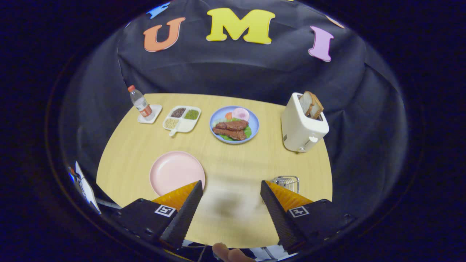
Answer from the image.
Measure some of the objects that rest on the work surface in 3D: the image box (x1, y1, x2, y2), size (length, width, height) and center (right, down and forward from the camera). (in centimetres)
1. white toaster: [281, 92, 329, 152]; [22.0, 13.1, 16.4]; [24.3, -2.1, 40.5] cm

